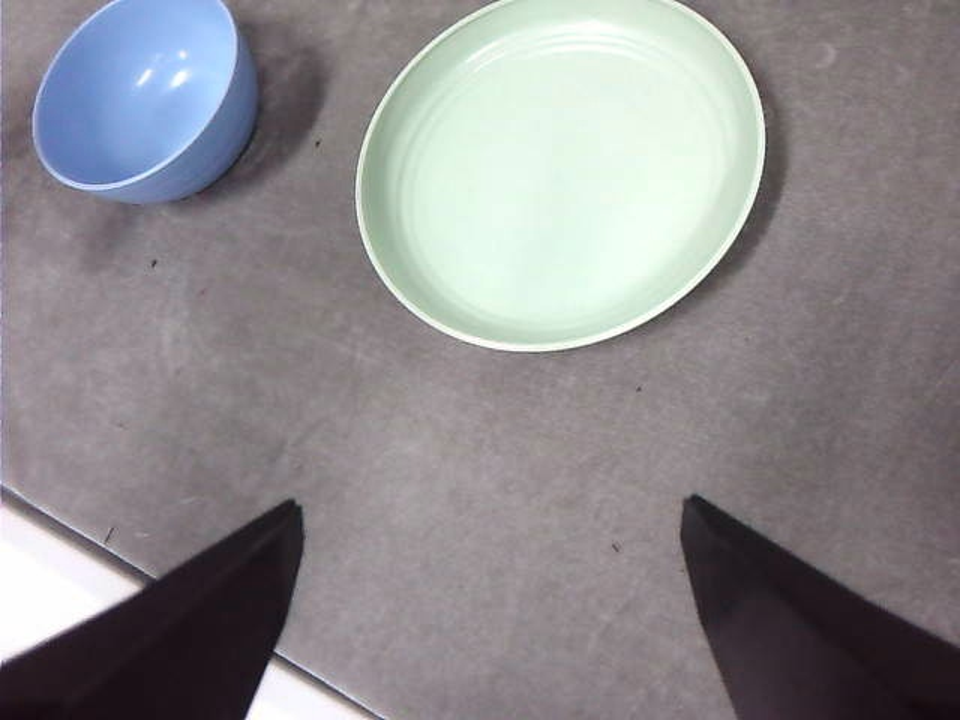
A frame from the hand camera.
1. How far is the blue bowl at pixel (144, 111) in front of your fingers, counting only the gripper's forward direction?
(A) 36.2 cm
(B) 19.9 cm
A
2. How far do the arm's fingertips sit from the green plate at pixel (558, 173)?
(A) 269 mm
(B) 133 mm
A
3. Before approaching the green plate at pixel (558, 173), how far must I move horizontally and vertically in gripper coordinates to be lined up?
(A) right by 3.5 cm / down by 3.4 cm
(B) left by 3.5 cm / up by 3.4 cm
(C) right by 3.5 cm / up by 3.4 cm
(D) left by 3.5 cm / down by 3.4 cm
C
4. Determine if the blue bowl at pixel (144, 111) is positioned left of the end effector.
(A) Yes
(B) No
A
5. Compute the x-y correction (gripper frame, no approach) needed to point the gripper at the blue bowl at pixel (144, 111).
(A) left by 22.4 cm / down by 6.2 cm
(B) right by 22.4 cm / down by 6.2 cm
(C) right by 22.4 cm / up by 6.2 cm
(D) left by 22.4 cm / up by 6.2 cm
D
